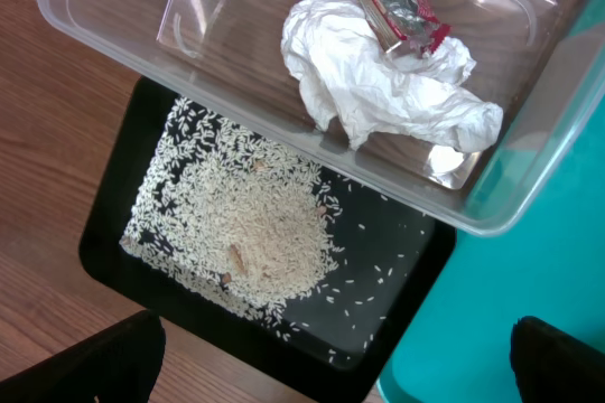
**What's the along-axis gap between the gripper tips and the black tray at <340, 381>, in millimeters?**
148 millimeters.

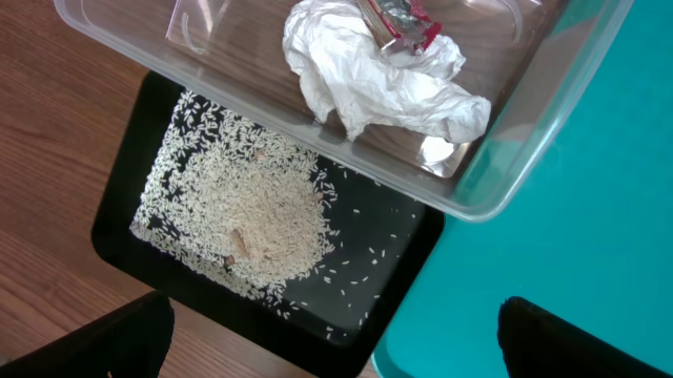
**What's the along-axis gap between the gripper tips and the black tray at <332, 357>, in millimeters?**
148 millimeters.

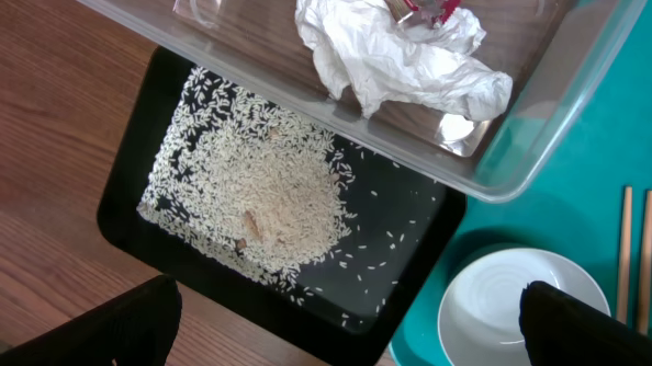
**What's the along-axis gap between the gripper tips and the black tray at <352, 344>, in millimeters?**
150 millimeters.

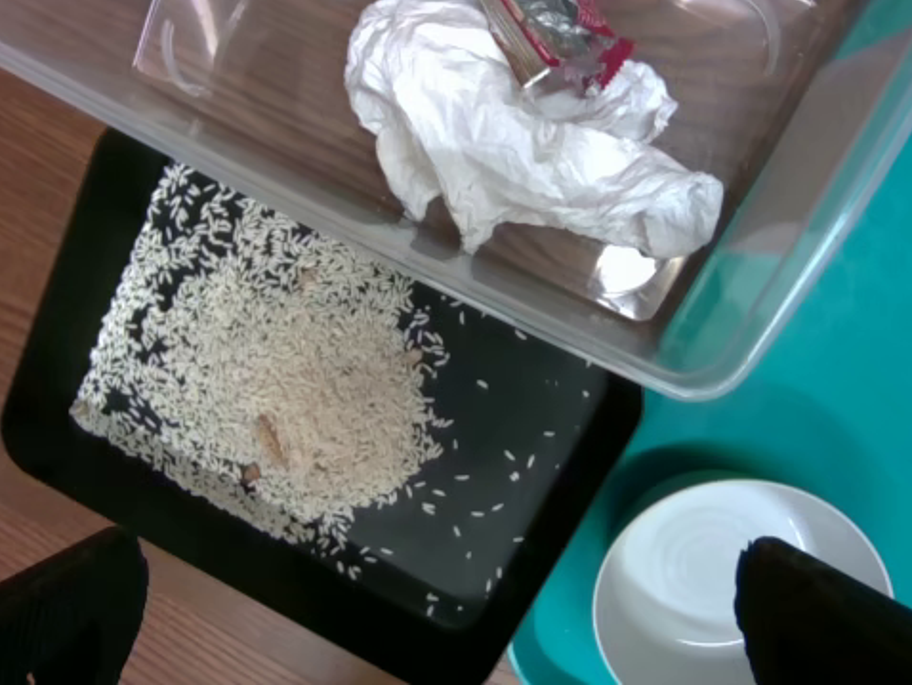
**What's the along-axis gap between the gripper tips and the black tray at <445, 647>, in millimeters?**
148 millimeters.

